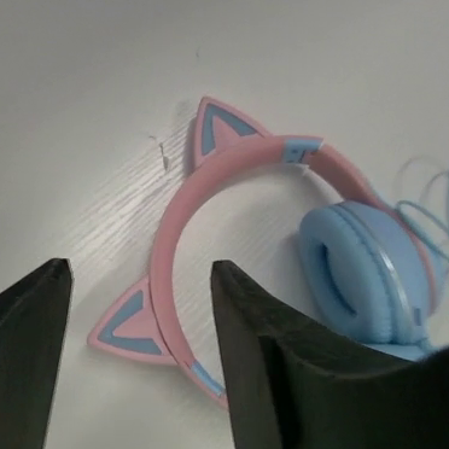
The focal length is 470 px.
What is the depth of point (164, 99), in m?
0.324
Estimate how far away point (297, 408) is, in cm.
6.3
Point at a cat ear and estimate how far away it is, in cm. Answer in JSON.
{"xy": [221, 124], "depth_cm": 30.8}
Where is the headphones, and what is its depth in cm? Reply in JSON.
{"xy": [374, 279], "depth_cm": 23.7}
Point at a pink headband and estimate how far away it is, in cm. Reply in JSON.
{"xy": [138, 330], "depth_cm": 26.8}
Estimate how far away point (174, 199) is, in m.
0.287
